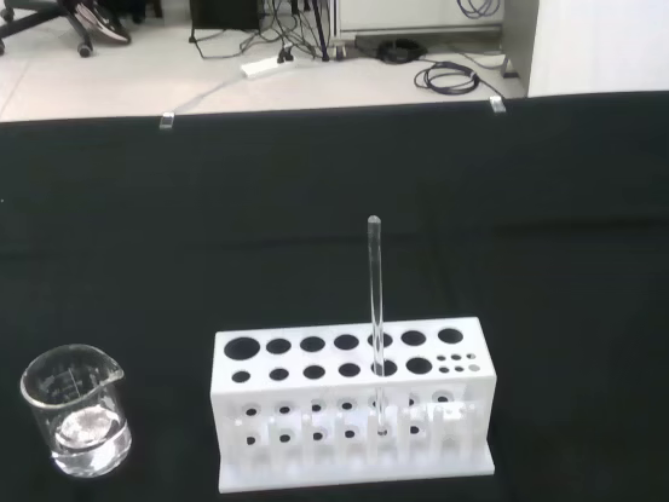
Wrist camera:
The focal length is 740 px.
Not the length, the width: how wide is the white rack located at <292, 392>?
Options: 11 inches | 5 inches
5 inches
how long the white rack located at <292, 392> is?
Options: 19 inches | 9 inches
9 inches
Find the depth of the white rack located at <292, 392>.
Options: 45 inches | 23 inches
23 inches
